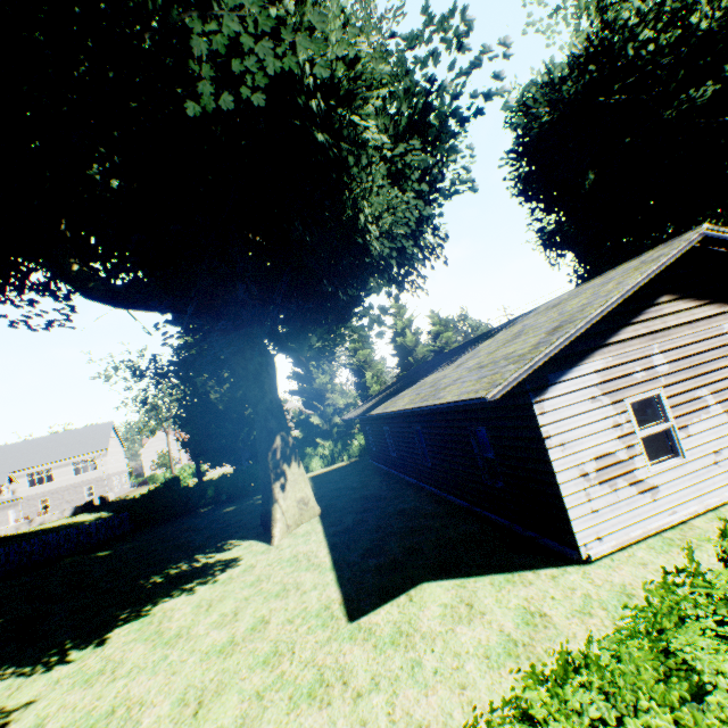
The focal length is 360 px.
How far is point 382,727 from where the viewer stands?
15.1ft

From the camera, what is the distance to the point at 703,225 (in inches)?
319

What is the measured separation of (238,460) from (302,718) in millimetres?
33124

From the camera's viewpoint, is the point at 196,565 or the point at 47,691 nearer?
the point at 47,691

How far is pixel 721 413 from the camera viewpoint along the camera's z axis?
8078 mm

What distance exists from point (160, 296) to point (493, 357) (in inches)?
519

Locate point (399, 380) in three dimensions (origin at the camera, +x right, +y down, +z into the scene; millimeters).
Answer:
(2412, 1110, 24500)

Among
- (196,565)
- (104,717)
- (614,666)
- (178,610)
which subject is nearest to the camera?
(614,666)

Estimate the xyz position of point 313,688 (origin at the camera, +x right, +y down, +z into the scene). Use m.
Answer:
(-0.78, 5.01, 5.61)

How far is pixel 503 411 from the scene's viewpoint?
27.3 feet

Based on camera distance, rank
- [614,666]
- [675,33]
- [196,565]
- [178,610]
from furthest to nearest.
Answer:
[675,33] > [196,565] > [178,610] > [614,666]

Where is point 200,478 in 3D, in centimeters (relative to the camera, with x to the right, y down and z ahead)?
(-1700, 1190, 3791)

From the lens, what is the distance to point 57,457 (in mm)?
49969

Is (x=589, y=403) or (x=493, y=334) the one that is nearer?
(x=589, y=403)

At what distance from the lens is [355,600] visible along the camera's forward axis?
789 cm

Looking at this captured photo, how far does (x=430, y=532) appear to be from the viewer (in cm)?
1045

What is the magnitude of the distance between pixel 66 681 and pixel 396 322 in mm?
32983

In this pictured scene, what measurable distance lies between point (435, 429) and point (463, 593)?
6.05 m

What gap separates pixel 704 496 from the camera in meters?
7.64

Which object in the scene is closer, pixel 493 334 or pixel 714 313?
pixel 714 313

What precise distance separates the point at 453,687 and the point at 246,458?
3390 cm

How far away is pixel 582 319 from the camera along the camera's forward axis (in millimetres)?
7098

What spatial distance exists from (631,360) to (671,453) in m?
5.71
